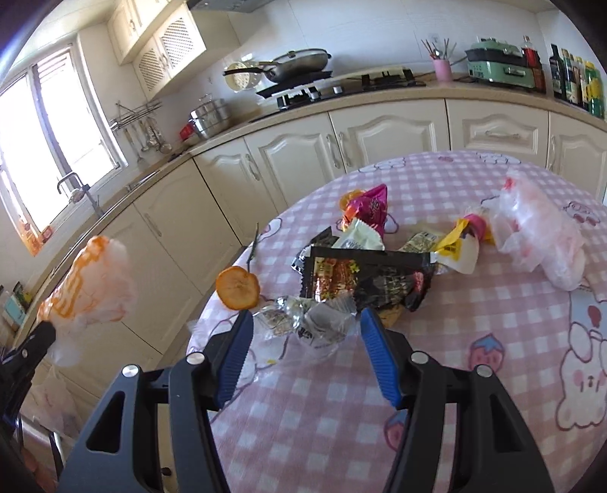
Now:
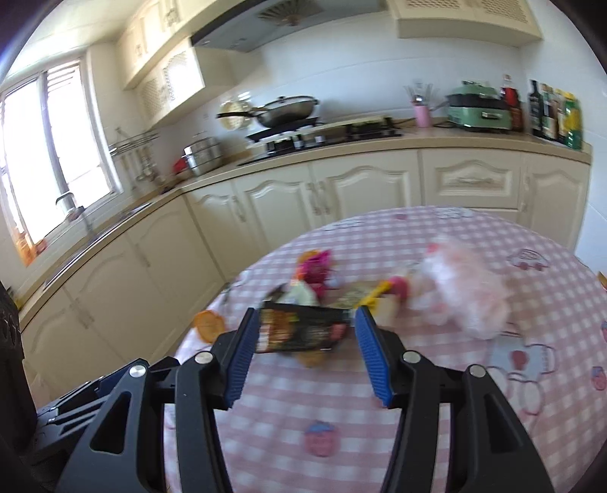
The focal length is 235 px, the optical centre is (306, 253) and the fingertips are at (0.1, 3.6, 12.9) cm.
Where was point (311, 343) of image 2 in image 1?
[384, 299]
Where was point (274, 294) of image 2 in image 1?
[319, 240]
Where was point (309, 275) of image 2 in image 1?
[363, 214]
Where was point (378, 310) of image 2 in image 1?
[460, 253]
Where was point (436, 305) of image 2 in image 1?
[524, 247]
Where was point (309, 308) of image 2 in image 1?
[373, 253]
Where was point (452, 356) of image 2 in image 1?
[538, 310]
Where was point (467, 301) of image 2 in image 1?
[554, 244]
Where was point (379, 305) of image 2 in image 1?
[462, 247]
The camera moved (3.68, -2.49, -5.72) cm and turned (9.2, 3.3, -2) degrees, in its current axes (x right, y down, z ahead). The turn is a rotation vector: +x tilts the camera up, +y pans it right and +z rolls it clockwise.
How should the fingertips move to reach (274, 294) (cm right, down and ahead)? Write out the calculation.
In image 1: (319, 240)
Lens distortion: small
Without the rotation = (319, 240) rotated by (-9.2, -3.3, 2) degrees = (305, 278)
Shift in x = 305 - 274 = 31 px
Pixels from centre = 305 - 306 = -1 px
Depth = (focal length · move right - pixels from centre · move ahead) / shift = (235 · 3.68 - (-1) · (-5.72)) / 31 = (864.8 - 5.72) / 31 = 859.08 / 31 = 27.7 cm
Right of the camera = (x - centre x) · depth / focal length = (274 - 306) · 27.7 / 235 = -3.8 cm
Down from the camera = (y - centre y) · depth / focal length = (294 - 253) · 27.7 / 235 = 4.8 cm
Offset = (right, down, depth) - fingertips = (-3.8, 4.8, 27.7) - (0.1, 3.6, 12.9) = (-3.9, 1.2, 14.8) cm
If I closed now, would that point be between the fingertips? no
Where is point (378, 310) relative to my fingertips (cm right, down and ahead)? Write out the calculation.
In image 1: (460, 253)
Lens distortion: too large to triangulate
Estimated depth ≈ 20.4 cm
Right of the camera ≈ 6.6 cm
Down from the camera ≈ 5.2 cm
Offset = (right, down, depth) - fingertips = (6.6, 5.2, 20.4) - (0.1, 3.6, 12.9) = (6.5, 1.6, 7.5) cm
If I closed now, would that point be between the fingertips? no
